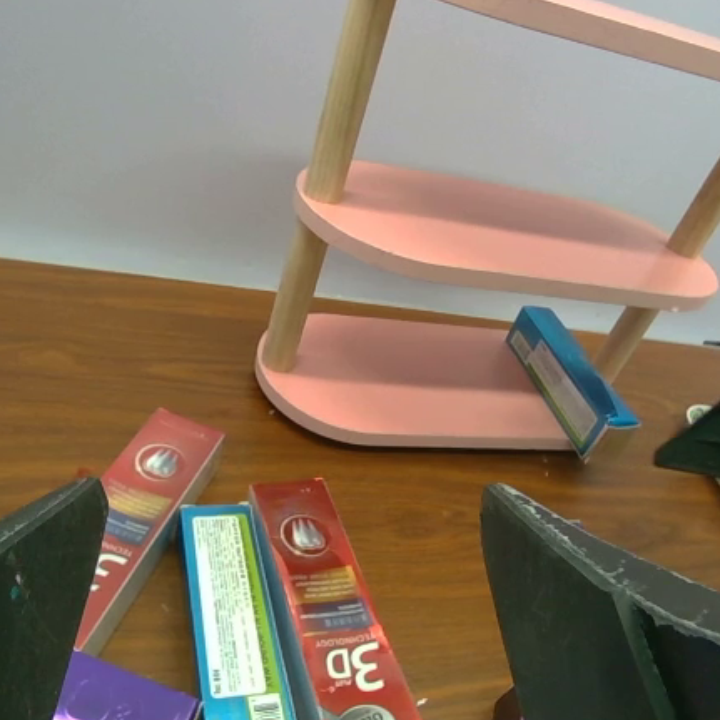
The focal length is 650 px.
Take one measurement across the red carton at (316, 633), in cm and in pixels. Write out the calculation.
Physical span ≈ 5.9 cm
Edge pixels: (282, 641), (377, 620)
Span in the image = √((377 − 282)² + (641 − 620)²) = 97 px
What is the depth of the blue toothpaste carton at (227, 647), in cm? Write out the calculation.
Physical span ≈ 4.6 cm
Edge pixels: (196, 651), (277, 641)
Span in the image = √((277 − 196)² + (651 − 641)²) = 82 px
Depth = focal length × physical span / span in the image = 650 × 4.6 / 82 = 36.5 cm
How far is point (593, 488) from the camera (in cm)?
62.0
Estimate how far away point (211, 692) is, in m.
0.343
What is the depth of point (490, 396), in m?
0.644
